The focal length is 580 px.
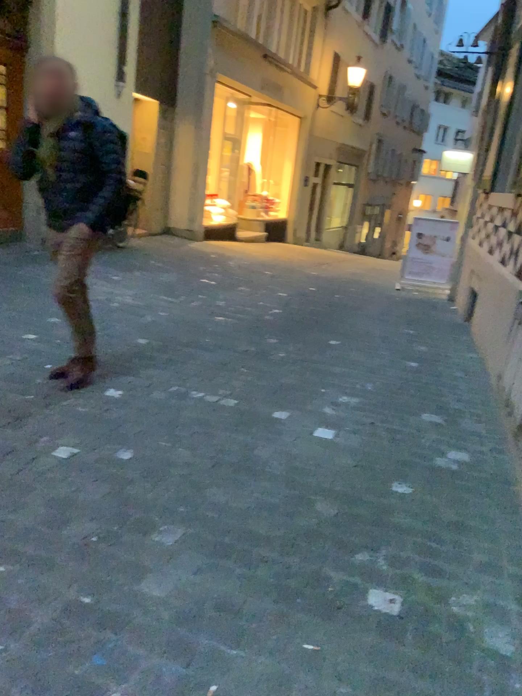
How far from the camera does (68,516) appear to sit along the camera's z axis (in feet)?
6.82

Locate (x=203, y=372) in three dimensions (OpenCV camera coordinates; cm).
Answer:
(-35, 20, 366)

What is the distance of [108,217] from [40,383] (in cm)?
100

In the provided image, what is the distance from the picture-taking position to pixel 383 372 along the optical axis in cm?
401

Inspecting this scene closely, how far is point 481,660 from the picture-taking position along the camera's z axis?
1622mm

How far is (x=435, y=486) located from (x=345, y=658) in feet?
3.69

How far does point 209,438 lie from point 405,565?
115cm

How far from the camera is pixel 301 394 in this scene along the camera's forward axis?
11.4 feet

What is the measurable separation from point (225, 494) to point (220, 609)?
2.12 ft

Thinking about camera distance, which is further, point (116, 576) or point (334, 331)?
point (334, 331)

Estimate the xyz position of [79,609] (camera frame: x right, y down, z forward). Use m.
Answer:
(-0.52, 0.77, 1.66)

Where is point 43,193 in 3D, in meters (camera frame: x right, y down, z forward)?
(-1.14, -0.78, 3.06)

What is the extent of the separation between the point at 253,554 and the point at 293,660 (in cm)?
45

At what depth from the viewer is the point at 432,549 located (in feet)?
6.85

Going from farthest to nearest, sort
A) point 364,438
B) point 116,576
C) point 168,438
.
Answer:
point 364,438
point 168,438
point 116,576

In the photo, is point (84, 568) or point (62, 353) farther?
point (62, 353)

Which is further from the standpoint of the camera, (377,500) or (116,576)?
(377,500)

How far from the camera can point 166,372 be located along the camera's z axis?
11.8 feet

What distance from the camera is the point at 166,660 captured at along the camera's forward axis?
1515 mm

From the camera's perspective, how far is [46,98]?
114 inches

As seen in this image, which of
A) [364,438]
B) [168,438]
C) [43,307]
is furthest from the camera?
[43,307]

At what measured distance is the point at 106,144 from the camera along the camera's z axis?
118 inches

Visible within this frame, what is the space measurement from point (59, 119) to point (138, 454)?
1.73m
